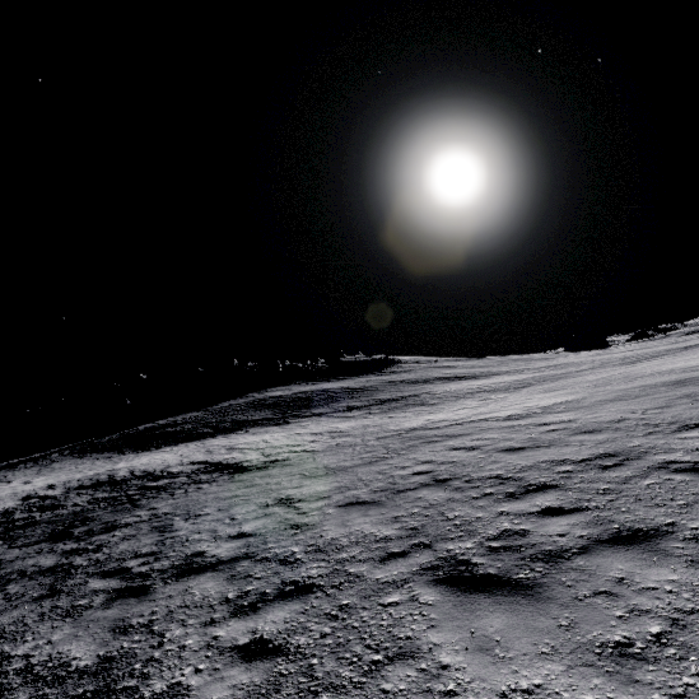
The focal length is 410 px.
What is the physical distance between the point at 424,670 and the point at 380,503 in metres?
4.61

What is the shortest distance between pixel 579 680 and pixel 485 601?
120cm

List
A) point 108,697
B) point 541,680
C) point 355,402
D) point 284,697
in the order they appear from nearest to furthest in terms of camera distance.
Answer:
point 541,680, point 284,697, point 108,697, point 355,402

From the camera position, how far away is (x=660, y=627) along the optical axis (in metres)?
3.06

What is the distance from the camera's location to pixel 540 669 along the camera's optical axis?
2964 mm

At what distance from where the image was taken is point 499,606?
12.5ft

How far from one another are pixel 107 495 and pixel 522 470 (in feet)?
59.0

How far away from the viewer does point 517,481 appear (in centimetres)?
713

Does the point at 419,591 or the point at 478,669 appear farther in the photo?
the point at 419,591

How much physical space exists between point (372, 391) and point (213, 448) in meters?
23.9

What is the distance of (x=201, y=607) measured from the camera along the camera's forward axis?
18.0ft

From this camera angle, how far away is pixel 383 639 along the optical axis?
149 inches

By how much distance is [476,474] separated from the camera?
8.20m

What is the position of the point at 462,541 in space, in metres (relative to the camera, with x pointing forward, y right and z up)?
(5.33, 1.51, -2.57)

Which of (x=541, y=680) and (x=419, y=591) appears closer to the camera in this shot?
(x=541, y=680)

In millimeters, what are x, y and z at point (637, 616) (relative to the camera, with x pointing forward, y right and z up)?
(3224, 2336, -2184)

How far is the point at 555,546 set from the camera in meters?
4.60

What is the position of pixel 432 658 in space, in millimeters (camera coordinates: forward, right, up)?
(3356, 696, -2603)

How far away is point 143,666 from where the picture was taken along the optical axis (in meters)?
4.49

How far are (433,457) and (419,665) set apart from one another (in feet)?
25.0

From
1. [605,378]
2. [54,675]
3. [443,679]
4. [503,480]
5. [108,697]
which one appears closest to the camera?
[443,679]

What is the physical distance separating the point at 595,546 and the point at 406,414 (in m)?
22.0

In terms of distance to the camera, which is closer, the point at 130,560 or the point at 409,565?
the point at 409,565
